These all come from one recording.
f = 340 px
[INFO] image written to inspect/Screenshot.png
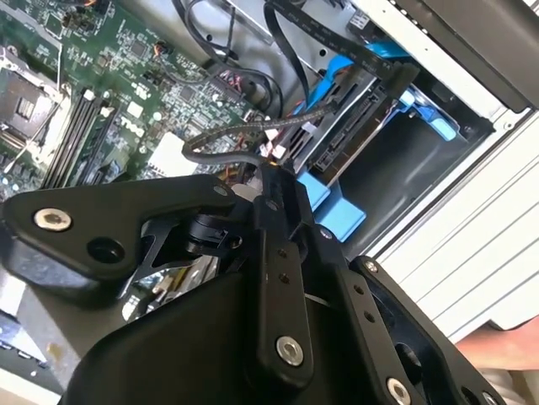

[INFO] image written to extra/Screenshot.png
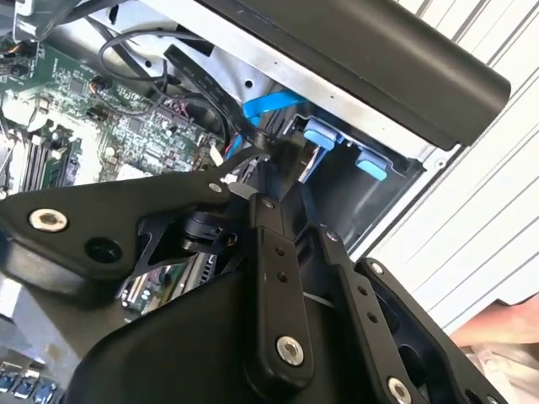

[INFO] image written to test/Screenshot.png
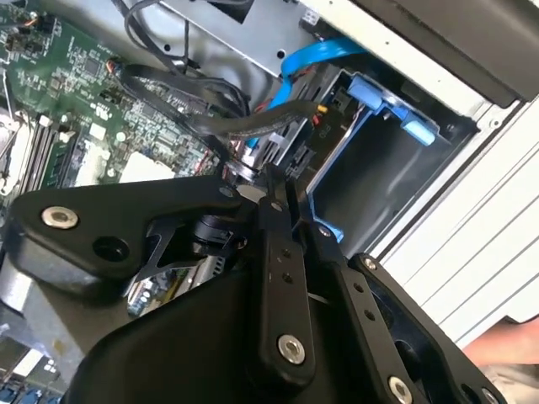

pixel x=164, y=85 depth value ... 296 mm
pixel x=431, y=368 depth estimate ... 87 mm
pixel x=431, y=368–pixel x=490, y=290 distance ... 370 mm
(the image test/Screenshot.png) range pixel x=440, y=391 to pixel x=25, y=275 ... 97 mm
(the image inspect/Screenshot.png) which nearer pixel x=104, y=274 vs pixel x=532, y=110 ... Pixel x=104, y=274
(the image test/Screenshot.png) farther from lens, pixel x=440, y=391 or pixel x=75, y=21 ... Pixel x=75, y=21
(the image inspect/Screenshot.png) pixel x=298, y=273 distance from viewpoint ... 88 mm
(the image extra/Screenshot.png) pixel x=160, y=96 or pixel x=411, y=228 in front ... Pixel x=160, y=96
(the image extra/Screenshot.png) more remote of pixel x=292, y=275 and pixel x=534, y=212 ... Pixel x=534, y=212
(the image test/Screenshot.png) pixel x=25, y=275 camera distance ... 66 mm
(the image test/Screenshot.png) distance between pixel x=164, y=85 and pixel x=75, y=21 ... 95 mm
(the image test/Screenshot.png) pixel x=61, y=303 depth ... 65 mm
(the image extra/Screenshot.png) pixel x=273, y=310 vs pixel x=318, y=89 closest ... Pixel x=273, y=310
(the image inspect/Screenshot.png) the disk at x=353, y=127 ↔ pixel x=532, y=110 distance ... 91 mm
